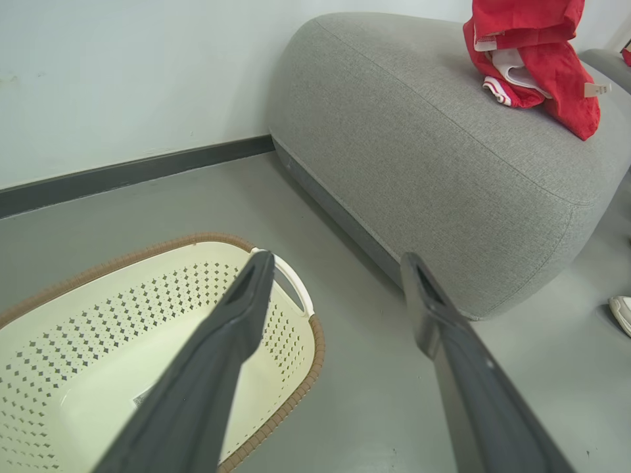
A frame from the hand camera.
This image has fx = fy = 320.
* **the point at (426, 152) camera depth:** 41.6 cm
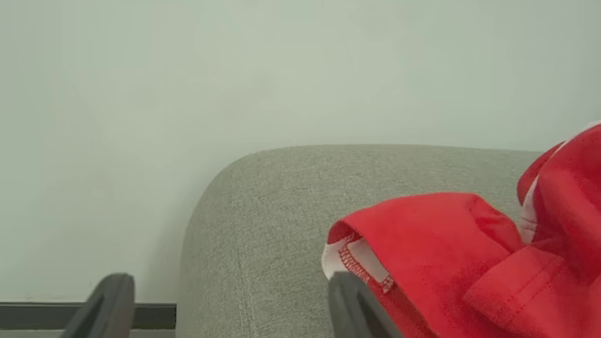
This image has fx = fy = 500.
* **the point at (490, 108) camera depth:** 55.0 cm
